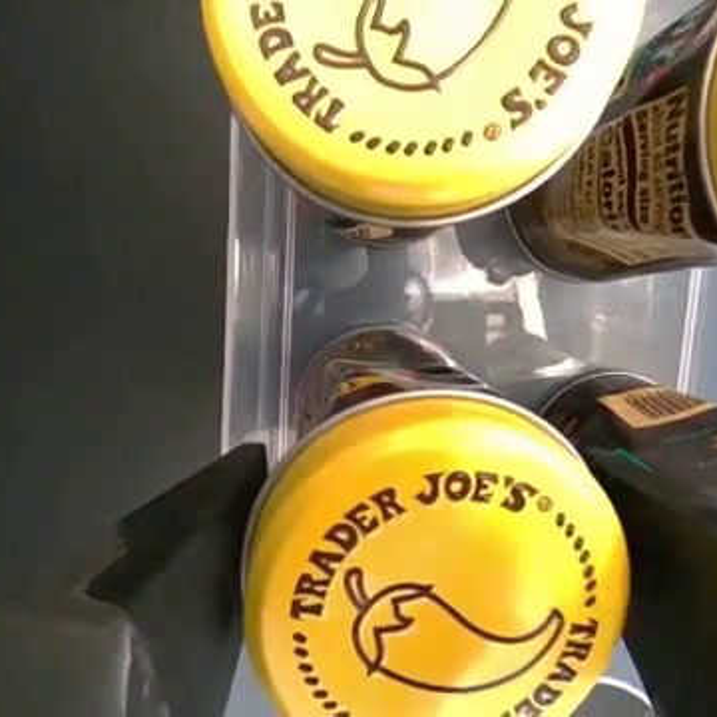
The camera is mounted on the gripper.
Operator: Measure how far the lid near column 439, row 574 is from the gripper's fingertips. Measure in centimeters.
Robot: 3.3 cm
